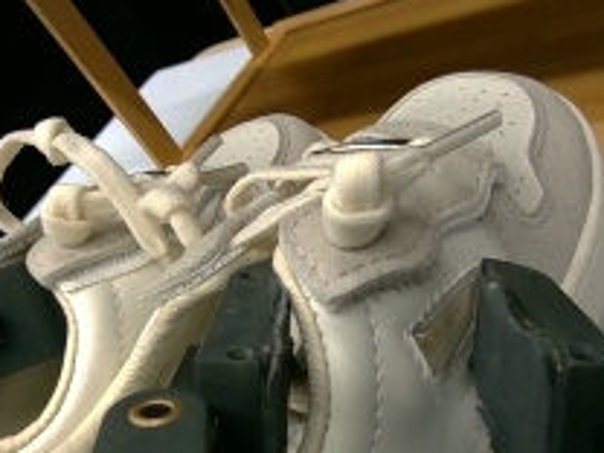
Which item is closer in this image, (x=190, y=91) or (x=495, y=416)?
(x=495, y=416)

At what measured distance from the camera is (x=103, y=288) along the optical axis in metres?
0.132

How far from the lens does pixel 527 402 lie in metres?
0.076

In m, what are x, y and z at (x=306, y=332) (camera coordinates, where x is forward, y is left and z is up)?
(0.090, -0.001, -0.015)

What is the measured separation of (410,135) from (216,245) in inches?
2.01

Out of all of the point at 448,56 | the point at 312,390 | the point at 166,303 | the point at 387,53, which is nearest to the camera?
the point at 312,390

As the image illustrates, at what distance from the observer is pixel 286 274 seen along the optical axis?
9.6 centimetres

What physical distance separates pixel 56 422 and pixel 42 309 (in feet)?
0.115

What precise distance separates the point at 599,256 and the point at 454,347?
0.058 m

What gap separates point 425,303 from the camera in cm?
9.7

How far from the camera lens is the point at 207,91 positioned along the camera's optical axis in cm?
52.5

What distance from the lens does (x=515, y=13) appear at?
14.07 inches

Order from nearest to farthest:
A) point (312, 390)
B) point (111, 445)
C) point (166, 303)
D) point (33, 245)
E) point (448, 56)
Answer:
point (111, 445) < point (312, 390) < point (166, 303) < point (33, 245) < point (448, 56)

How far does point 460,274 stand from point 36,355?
0.301ft

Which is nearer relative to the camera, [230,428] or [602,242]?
[230,428]

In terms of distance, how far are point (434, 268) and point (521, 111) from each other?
0.073 metres

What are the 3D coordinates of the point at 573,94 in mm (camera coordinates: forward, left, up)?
(277, -120, 58)

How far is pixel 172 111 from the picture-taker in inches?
20.88

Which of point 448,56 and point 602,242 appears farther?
point 448,56

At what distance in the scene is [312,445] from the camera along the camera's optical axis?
84 mm

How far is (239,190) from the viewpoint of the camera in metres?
0.142

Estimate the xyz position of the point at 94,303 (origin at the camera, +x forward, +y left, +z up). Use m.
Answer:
(0.129, 0.042, -0.016)

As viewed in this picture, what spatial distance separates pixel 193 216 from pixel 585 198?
87 mm
